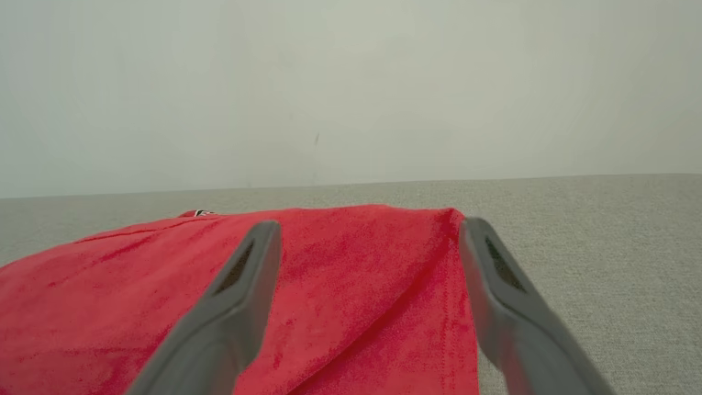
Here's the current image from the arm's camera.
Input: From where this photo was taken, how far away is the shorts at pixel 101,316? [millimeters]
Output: About 229 millimeters.
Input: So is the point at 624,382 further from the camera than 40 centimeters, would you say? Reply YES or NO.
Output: NO
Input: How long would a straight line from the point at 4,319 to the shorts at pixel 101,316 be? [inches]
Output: 1.9 inches or so.
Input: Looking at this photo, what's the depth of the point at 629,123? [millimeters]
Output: 584 millimeters, roughly.
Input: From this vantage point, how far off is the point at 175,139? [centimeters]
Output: It's 69.8 centimeters away.
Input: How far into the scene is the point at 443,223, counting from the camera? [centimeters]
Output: Maybe 26.1 centimeters.
